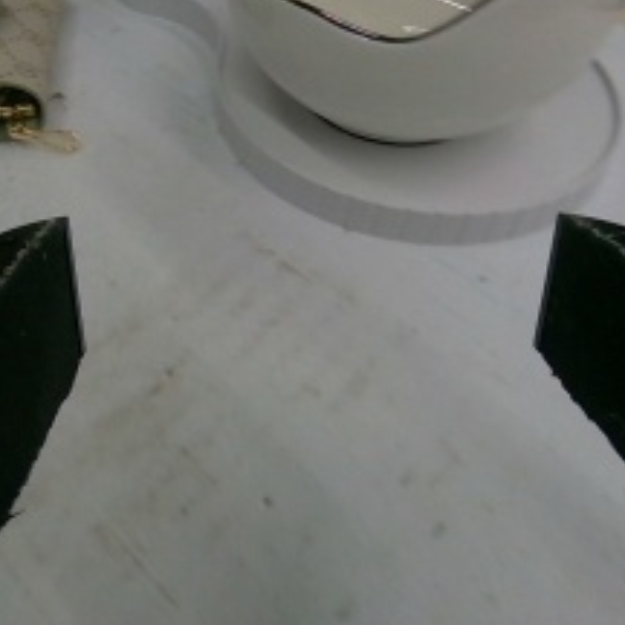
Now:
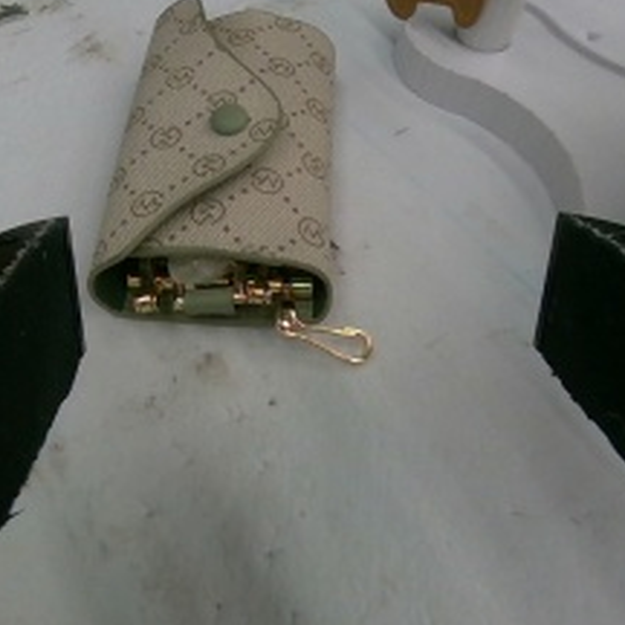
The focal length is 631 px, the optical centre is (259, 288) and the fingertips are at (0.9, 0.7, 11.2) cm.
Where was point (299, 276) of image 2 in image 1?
[21, 101]
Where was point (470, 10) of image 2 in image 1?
out of view
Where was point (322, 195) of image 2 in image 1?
[38, 54]
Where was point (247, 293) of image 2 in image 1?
out of view
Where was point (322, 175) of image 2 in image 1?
[39, 43]
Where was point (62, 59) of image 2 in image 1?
out of view
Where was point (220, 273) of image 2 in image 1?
out of view
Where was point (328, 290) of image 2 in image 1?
[41, 104]
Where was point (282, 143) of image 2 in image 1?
[5, 21]
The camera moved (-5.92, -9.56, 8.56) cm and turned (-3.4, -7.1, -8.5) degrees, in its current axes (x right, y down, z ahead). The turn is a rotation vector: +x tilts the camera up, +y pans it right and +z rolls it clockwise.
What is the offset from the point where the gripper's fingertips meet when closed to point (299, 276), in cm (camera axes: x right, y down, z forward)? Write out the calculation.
In image 1: (21, 101)
Lens distortion: small
With the camera's turn undone = (21, 101) rotated by (3.4, 7.1, 8.5) degrees = (135, 40)
Parallax in y = 40 - 276 = -236 px
Pixels from centre = 40 - 288 = -248 px
Depth = (focal length * move down - pixels from centre * move ahead) / parallax = (631 * (-9.56) - (-248) * 8.56) / (-236) = (-6032.36 - (-2122.88)) / (-236) = -3909.48 / (-236) = 16.6 cm
Right of the camera = (x - centre x) * depth / focal length = (299 - 259) * 16.6 / 631 = 1.1 cm
Down from the camera = (y - centre y) * depth / focal length = (276 - 288) * 16.6 / 631 = -0.3 cm
Offset = (right, down, depth) - fingertips = (1.1, -0.3, 16.6) - (0.9, 0.7, 11.2) = (0.2, -1.0, 5.4) cm
Between the fingers? no
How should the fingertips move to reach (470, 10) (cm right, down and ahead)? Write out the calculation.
In image 1: out of view, so can't triangulate
Depth ~ 20.7 cm
Right of the camera = (x - centre x) * depth / focal length = (470 - 259) * 20.7 / 631 = 6.9 cm
Down from the camera = (y - centre y) * depth / focal length = (10 - 288) * 20.7 / 631 = -9.1 cm
Offset = (right, down, depth) - fingertips = (6.9, -9.1, 20.7) - (0.9, 0.7, 11.2) = (6.0, -9.8, 9.5) cm
Between the fingers? no
